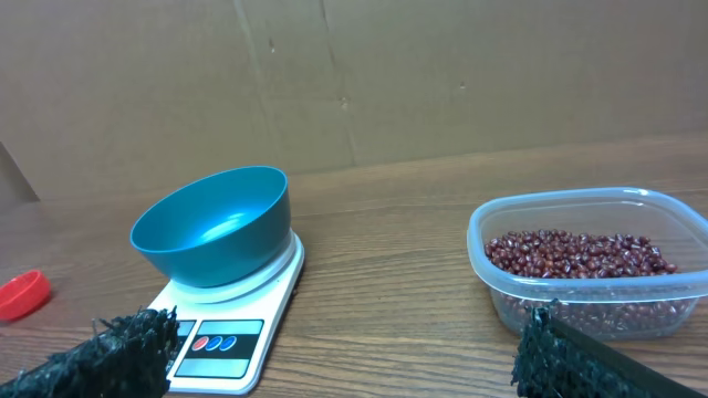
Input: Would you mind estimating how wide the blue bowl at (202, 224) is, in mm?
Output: Roughly 138 mm.
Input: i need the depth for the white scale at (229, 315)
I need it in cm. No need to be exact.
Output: Roughly 34 cm.
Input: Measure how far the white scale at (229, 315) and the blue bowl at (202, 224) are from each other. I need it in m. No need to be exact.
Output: Roughly 0.14 m.
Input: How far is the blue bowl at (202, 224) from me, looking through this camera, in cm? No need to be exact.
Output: Roughly 44 cm.
